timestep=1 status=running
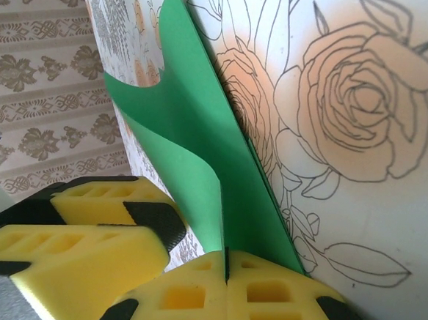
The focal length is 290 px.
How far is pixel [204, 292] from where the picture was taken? 6.9 centimeters
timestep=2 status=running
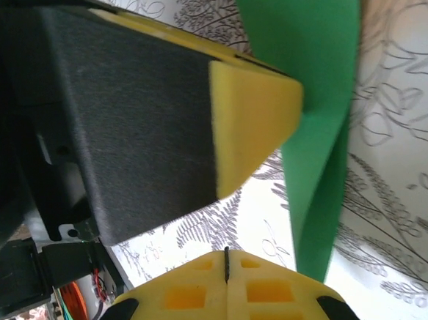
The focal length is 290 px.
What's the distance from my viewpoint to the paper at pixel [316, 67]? 9.0 centimeters
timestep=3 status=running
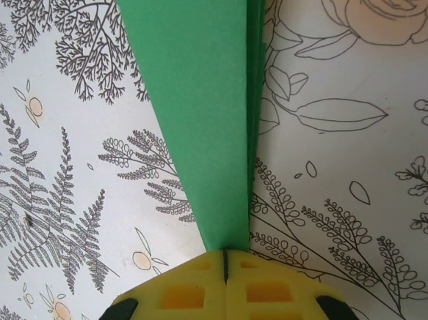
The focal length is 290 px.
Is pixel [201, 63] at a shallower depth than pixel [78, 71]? yes
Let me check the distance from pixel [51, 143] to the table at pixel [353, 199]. 11.1 centimeters
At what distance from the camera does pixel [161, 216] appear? 10.1 centimeters
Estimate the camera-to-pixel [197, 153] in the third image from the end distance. 10.3 centimeters
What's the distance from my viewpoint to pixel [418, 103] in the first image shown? 3.6 centimeters
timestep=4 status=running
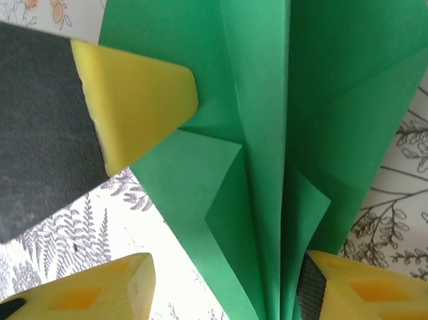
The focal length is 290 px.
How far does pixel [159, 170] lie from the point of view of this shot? 10.0 centimeters
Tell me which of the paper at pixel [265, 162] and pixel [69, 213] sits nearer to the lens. the paper at pixel [265, 162]
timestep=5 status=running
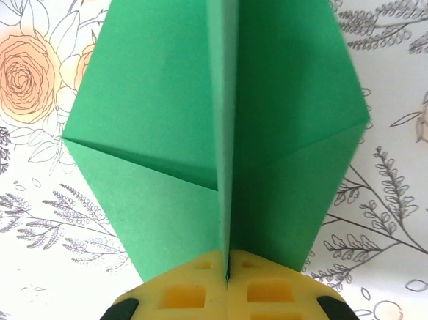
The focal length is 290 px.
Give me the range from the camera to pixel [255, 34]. 8.0 centimeters
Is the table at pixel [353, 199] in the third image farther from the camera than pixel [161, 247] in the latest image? no
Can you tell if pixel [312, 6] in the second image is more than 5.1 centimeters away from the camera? yes
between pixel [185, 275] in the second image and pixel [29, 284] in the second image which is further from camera pixel [29, 284] in the second image
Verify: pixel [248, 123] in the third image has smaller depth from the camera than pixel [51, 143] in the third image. yes
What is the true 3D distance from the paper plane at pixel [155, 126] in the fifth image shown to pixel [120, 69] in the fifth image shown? 2.0 centimeters
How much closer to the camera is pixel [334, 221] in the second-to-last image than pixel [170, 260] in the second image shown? 13.7 centimeters
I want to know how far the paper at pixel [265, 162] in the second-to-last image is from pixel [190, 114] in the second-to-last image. 2.9 centimeters
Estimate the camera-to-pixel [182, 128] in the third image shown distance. 8.1 centimeters
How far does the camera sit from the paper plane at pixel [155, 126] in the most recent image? 8.7 centimeters
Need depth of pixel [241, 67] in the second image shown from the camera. 6.5 centimeters
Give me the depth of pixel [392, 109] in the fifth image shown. 9.0 centimeters
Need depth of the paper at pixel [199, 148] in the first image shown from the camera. 10.1 centimeters
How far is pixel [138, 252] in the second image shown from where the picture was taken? 28.8 centimeters
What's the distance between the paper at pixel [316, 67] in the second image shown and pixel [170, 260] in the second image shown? 18.7 centimeters
